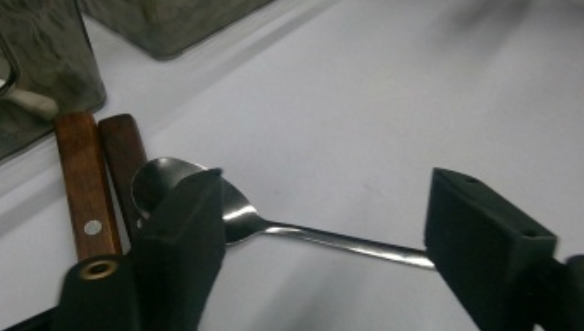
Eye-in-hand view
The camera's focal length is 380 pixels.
the depth at pixel [192, 35] in centimeters? Just the number.
Answer:
21.8
the depth at pixel [509, 0] in centimeters? Just the number.
Answer:
31.2
the depth at pixel [286, 304] in centimeters? Just the number.
Answer:
13.7
the depth at pixel [305, 166] in centimeters? Just the number.
Answer:
17.9
the depth at pixel [236, 180] in centimeters? Just the number.
Answer:
17.0
